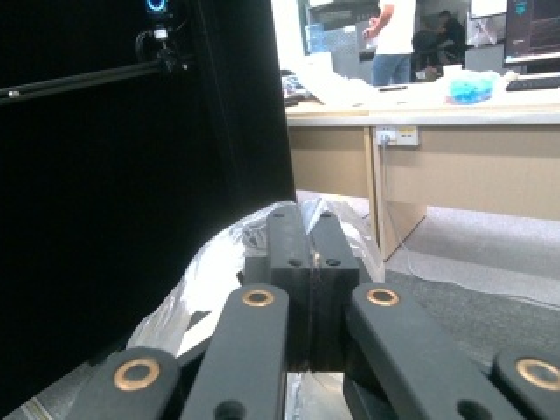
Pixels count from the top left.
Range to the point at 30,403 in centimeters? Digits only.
119.7
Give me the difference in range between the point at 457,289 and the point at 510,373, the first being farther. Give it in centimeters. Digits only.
153.9
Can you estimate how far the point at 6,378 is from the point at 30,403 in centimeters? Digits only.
15.5
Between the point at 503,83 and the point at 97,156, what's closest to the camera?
point at 97,156
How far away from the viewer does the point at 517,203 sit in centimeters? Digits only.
138.5
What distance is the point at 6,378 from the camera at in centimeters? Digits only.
110.2
